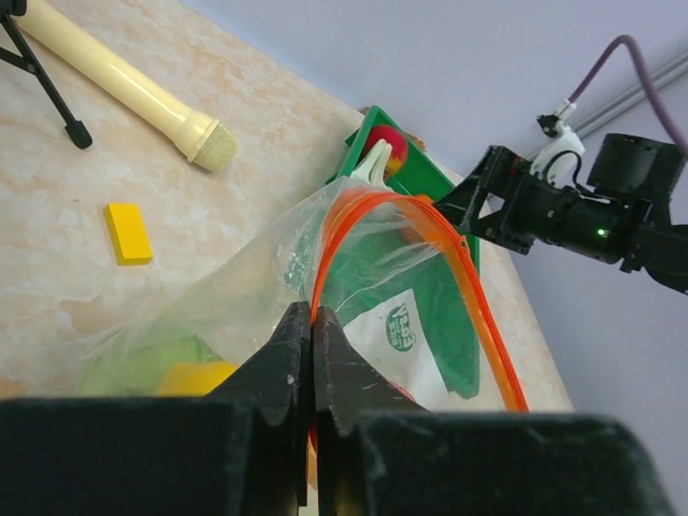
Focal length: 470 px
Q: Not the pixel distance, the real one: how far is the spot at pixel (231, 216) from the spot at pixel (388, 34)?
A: 43.8 cm.
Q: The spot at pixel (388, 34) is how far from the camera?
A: 71.9 cm.
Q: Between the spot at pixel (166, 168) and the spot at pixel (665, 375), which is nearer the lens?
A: The spot at pixel (166, 168).
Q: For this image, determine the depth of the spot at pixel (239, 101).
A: 56.7 cm.
